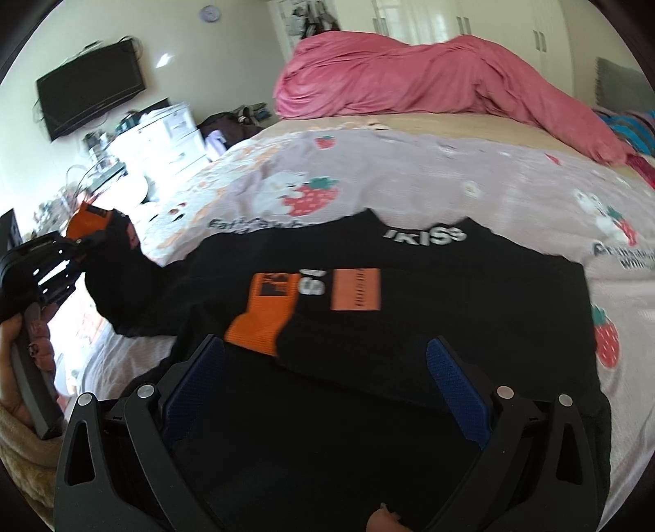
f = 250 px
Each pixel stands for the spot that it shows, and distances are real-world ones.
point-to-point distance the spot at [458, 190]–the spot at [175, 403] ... 39.7 centimeters
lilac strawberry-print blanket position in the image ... [409, 180]
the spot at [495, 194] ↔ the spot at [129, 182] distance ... 155.5 centimeters
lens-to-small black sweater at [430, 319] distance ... 18.9 centimeters
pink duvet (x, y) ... [430, 78]
